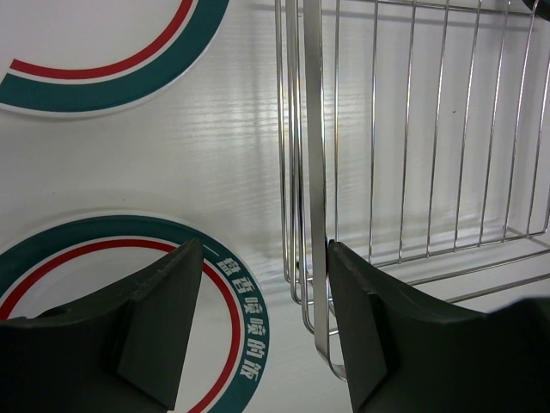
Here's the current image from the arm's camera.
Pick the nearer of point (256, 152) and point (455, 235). It looks like point (256, 152) is nearer.
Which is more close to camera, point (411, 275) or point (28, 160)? Point (28, 160) is nearer the lens.
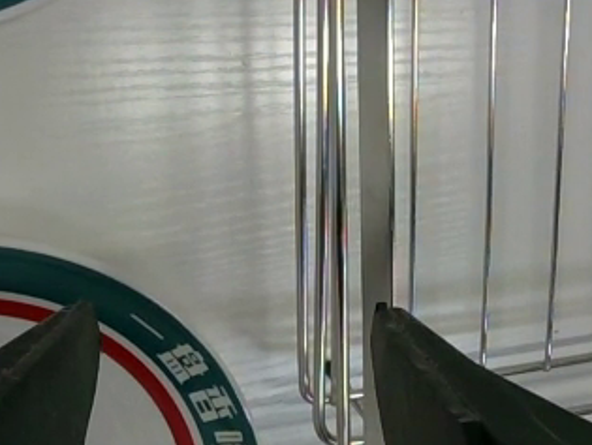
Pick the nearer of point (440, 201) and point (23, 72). It looks like point (23, 72) is nearer.
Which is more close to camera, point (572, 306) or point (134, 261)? Point (134, 261) is nearer the lens.
